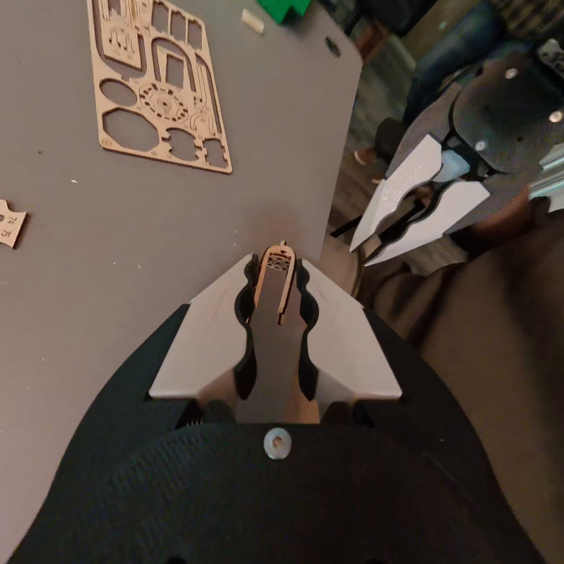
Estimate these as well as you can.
the cut-out wooden sheet seen at (158, 91) depth (millimeters):
183
the spot at pixel (423, 9) depth (millimeters):
1455
the spot at pixel (155, 193) depth (millimeters):
164
the spot at pixel (321, 156) depth (millimeters):
284
the spot at pixel (547, 550) depth (millimeters):
138
